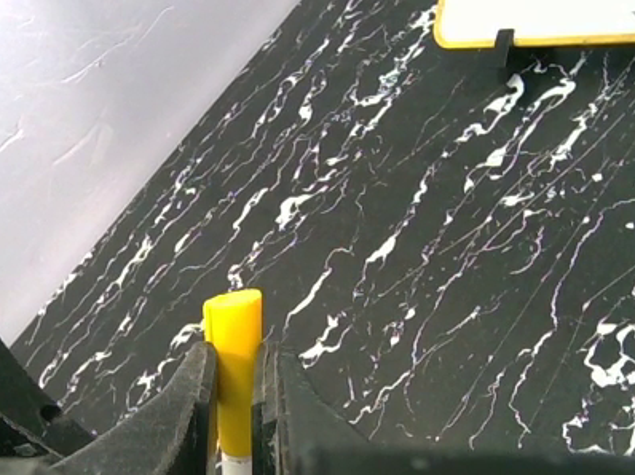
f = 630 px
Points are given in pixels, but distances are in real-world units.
Compute the norm of the vector from pixel (631,429) to pixel (453,420). 93 mm
Please tell me the depth of pixel (406,142) as seen from the camera. 557 mm
Calculate the distance from pixel (414,302) to pixel (605,45). 256 mm
What's the camera depth reading for pixel (605,45)? 508 mm
Checking: how far is pixel (354,405) from my camera right now? 410 mm
